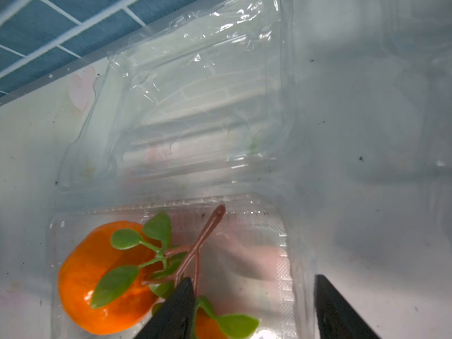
Question: What's the sideways correction so the jaws line up with the fruit @ 94,258?
Answer: Left by 3.8 inches.

Question: How far in front of the tool tip does the fruit @ 94,258 sit along the tool axis, ignoring sideways offset?
Answer: 0.8 inches.

